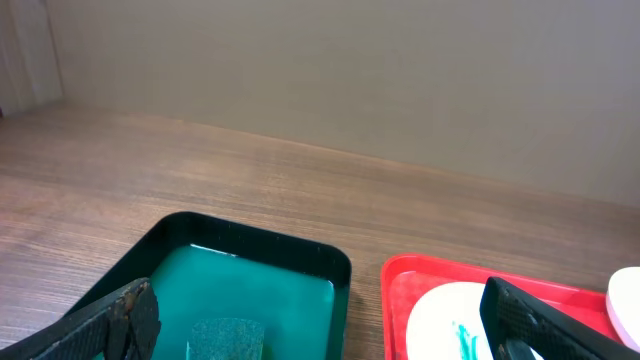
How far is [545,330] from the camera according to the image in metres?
0.068

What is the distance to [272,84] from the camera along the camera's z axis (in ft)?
1.886

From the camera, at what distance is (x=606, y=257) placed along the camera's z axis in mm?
459

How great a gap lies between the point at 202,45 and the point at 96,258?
1.290 feet

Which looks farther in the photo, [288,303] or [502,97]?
[502,97]

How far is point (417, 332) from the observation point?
276 mm

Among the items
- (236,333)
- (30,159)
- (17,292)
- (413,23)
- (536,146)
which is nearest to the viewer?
(236,333)

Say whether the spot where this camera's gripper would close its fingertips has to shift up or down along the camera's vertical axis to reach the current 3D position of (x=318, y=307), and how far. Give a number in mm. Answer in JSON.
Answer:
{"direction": "down", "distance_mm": 82}

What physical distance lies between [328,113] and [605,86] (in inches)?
18.14

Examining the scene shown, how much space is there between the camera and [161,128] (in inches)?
22.68

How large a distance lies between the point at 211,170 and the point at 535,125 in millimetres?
555

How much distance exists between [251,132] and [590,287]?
1.850 ft

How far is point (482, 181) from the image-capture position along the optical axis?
0.611 metres

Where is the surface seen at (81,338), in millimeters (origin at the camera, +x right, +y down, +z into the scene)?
(-51, 33, 67)

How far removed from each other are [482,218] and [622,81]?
12.98 inches

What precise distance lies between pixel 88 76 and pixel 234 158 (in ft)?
1.113

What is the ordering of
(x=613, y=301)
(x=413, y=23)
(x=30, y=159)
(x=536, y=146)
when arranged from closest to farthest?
(x=613, y=301) < (x=30, y=159) < (x=413, y=23) < (x=536, y=146)

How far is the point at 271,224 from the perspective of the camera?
395 millimetres

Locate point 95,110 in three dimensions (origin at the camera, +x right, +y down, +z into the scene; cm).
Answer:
(-42.0, -13.1, 59.7)

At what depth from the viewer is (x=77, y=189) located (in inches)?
15.33

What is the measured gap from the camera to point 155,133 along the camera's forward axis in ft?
1.824

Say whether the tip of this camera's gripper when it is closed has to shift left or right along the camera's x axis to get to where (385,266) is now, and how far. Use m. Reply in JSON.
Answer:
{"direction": "right", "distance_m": 0.068}

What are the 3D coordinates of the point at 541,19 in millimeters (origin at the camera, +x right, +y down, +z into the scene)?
(336, -247, 491)

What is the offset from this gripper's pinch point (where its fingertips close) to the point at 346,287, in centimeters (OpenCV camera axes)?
(2.3, 6.2, 19.6)

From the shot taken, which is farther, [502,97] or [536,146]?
[536,146]

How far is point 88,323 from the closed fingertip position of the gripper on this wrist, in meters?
0.056

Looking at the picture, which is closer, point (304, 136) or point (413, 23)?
point (413, 23)
